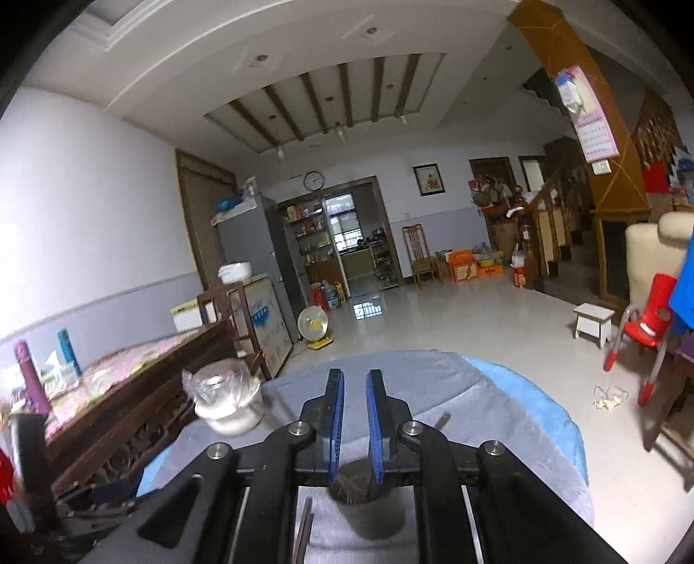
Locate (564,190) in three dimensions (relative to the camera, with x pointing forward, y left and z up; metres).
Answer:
(2.268, -2.629, 1.423)

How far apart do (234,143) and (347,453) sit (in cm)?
377.1

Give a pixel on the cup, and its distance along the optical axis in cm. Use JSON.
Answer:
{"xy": [369, 508], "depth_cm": 21.5}

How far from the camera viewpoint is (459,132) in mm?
3991

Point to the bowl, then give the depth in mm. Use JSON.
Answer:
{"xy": [228, 411], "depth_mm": 508}

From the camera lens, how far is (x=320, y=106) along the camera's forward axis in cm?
268.8

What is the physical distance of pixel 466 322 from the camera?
243.0 centimetres

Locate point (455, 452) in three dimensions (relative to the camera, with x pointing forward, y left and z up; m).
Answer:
(0.069, -0.032, -0.045)

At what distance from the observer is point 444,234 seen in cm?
451.8

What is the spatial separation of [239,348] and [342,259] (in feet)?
12.378

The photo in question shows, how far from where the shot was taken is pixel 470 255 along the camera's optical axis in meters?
4.060

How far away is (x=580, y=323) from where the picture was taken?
136.8cm

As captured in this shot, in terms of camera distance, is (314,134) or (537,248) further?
(314,134)

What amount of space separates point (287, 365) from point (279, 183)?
11.316 feet

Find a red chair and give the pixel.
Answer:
(646, 326)

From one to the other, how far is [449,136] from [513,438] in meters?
5.277

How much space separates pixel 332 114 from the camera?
2969 millimetres

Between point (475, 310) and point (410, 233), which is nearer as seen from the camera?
point (475, 310)

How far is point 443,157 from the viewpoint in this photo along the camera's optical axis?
4.166 meters

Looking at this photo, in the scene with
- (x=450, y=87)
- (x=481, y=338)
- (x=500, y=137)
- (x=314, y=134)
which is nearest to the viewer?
(x=481, y=338)
